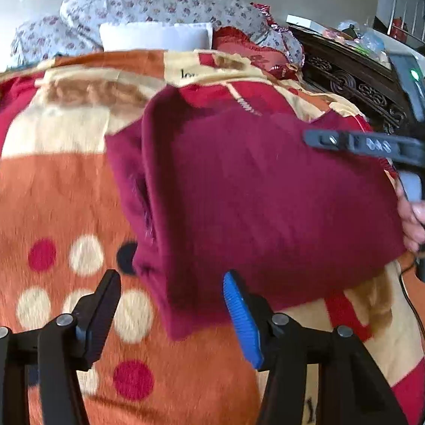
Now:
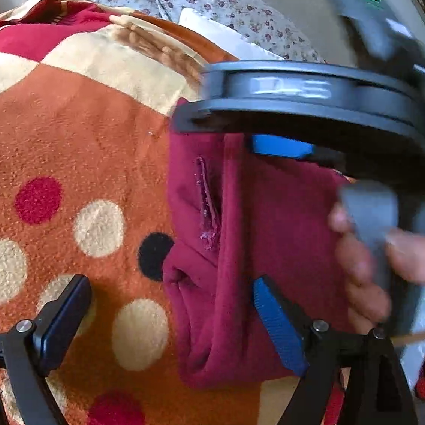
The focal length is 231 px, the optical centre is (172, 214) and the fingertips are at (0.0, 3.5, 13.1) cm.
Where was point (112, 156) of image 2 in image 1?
[78, 201]
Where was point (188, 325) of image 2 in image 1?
[164, 298]
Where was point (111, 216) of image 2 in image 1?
[91, 243]
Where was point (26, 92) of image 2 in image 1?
[2, 186]
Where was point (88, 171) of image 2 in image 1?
[66, 220]
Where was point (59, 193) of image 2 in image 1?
[53, 244]
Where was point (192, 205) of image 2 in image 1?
[139, 213]
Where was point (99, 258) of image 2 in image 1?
[92, 274]
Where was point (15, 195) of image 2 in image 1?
[26, 259]
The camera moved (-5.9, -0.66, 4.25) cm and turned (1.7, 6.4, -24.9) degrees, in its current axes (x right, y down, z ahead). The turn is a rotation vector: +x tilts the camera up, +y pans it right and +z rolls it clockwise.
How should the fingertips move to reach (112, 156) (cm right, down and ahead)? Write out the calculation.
In image 1: (78, 201)
Lens distortion: too large to triangulate
Depth: about 15.9 cm
Right of the camera: about -4.3 cm
Down from the camera: about -4.2 cm
Offset = (right, down, depth) - fingertips = (-4.3, -4.2, 15.9) - (0.0, 3.5, 13.1) = (-4.3, -7.7, 2.8) cm
Would closing now pinch that exact spot? no
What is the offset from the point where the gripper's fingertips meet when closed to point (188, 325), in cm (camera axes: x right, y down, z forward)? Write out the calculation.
In image 1: (164, 298)
Lens distortion: significant, but it mostly cancels in the depth
With the camera's turn undone = (164, 298) rotated by (-1.7, -6.4, 24.9) degrees = (101, 290)
Parallax in x = 101 - 188 = -87 px
Pixels from centre = 101 - 172 = -71 px
Depth = (focal length * move right - pixels from centre * move ahead) / parallax = (231 * (-5.9) - (-71) * 4.25) / (-87) = (-1362.9 - (-301.75)) / (-87) = -1061.15 / (-87) = 12.2 cm
Right of the camera: about 0.9 cm
Down from the camera: about 6.4 cm
Offset = (right, down, depth) - fingertips = (0.9, 6.4, 12.2) - (0.0, 3.5, 13.1) = (0.9, 2.9, -0.9) cm
Would closing now pinch that exact spot? no
